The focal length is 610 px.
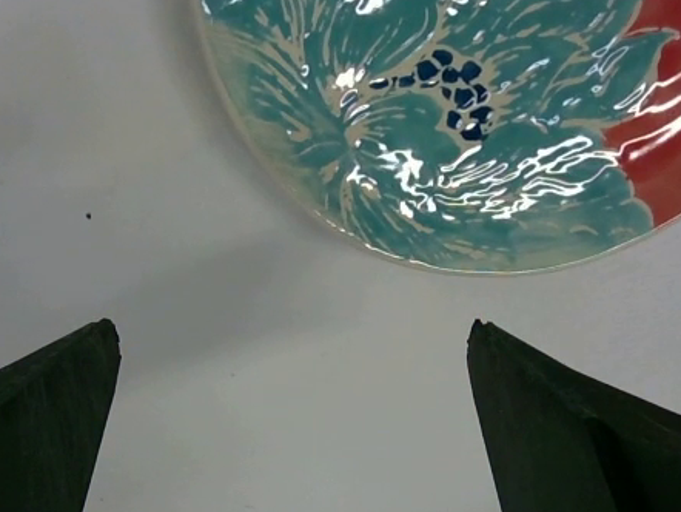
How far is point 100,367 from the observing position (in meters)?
0.14

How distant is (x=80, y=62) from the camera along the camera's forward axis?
0.678 feet

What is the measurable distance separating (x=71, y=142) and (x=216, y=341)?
102 mm

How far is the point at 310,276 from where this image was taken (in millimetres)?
255

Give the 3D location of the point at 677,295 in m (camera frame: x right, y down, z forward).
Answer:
(0.152, 0.018, 0.276)

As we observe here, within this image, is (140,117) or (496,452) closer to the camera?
(496,452)

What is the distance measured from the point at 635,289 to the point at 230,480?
21.5cm

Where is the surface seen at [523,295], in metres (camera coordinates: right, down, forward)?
(0.080, 0.017, 0.269)

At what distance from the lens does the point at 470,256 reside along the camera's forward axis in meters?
0.23

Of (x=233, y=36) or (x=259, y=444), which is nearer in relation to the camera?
(x=233, y=36)

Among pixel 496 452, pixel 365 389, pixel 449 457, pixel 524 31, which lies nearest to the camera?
pixel 496 452

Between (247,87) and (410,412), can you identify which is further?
(410,412)

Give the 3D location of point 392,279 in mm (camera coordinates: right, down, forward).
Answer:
(22, 10, 259)

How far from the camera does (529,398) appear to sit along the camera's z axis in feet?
0.36

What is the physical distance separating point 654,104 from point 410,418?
0.568ft

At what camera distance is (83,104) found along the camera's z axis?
213mm

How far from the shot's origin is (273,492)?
31.2 centimetres

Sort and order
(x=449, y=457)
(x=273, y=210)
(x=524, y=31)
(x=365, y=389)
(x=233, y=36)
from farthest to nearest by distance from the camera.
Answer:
(x=449, y=457), (x=365, y=389), (x=273, y=210), (x=524, y=31), (x=233, y=36)

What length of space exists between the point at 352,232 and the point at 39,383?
131 millimetres

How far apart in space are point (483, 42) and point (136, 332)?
181 millimetres

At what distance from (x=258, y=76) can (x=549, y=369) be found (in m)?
0.13

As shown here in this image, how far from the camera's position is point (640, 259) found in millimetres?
266

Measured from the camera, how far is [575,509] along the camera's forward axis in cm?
9.0
